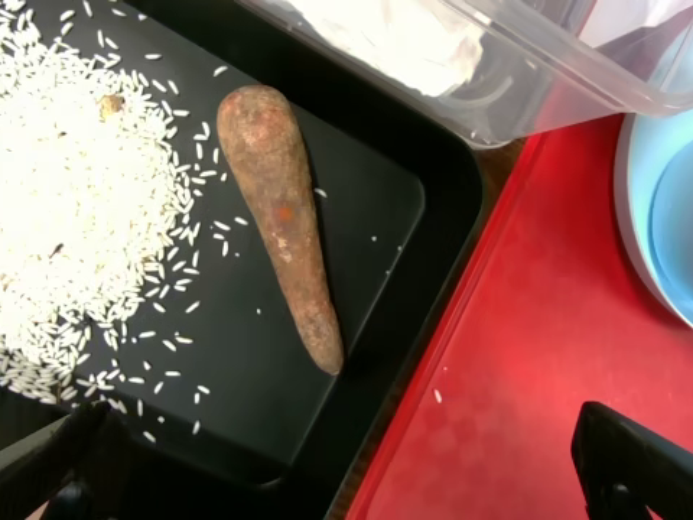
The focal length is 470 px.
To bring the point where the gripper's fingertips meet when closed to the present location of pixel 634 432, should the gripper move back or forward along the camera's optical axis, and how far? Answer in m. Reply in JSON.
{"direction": "back", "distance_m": 0.019}

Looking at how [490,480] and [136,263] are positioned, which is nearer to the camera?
[136,263]

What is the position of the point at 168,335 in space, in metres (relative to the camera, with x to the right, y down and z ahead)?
(-0.078, 0.033, 0.204)

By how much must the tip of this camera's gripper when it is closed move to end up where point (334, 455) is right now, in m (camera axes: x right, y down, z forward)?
(-0.005, 0.048, 0.101)

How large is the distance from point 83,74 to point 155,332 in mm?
111

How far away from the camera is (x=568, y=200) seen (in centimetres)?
23.8

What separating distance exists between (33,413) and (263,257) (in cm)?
11.4

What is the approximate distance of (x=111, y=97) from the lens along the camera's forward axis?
194 mm

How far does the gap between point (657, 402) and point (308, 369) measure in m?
0.195

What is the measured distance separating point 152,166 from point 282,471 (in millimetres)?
148

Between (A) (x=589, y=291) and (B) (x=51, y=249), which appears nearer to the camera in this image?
(B) (x=51, y=249)

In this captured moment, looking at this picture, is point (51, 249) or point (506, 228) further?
point (506, 228)

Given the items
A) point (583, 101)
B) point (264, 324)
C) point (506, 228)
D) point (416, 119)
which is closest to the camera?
point (583, 101)

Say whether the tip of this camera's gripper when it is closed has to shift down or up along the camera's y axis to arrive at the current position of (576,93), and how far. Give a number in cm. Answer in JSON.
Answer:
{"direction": "up", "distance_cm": 8.4}

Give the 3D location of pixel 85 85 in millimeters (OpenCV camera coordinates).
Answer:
(-107, -72, 192)

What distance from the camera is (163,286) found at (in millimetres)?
202

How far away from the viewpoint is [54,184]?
0.191 metres

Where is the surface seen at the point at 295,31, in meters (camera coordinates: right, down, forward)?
(-0.021, -0.095, 0.194)

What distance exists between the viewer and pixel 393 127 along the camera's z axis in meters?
0.195

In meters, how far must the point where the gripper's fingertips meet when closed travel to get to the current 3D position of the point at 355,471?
0.144

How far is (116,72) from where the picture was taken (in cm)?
19.5

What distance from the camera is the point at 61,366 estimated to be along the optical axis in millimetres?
196

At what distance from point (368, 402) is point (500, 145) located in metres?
0.130

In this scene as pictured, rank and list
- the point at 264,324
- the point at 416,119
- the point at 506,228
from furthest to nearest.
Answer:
1. the point at 506,228
2. the point at 264,324
3. the point at 416,119

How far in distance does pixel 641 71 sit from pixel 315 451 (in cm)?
19.0

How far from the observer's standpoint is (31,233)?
0.190 metres

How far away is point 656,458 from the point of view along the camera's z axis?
0.228 feet
